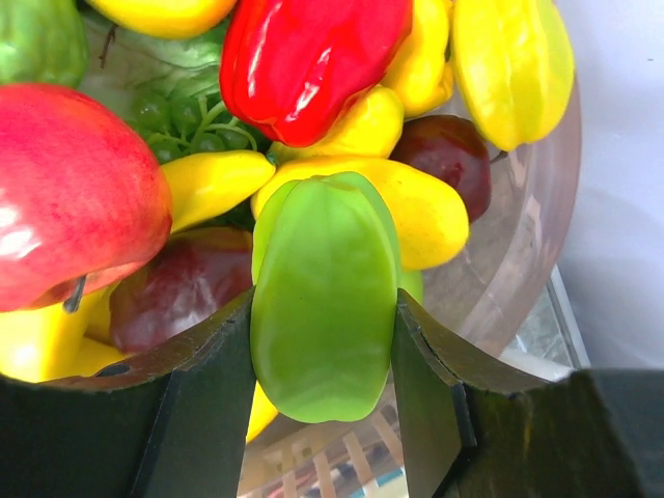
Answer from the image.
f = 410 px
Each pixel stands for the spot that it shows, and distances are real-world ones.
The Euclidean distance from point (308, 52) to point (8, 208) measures twelve centimetres.
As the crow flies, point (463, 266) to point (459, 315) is three centimetres.
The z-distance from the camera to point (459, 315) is twenty-four centimetres.
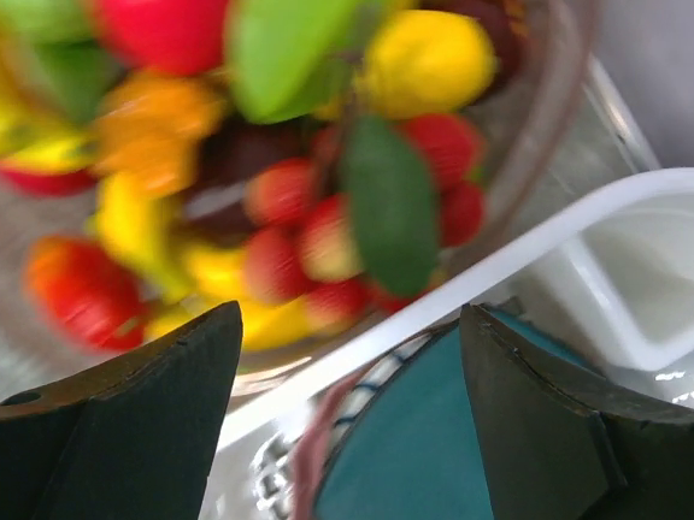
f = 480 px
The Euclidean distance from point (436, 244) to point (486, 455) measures ten centimetres.
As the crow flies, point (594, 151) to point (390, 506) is thirty centimetres.
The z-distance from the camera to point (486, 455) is twelve centimetres.
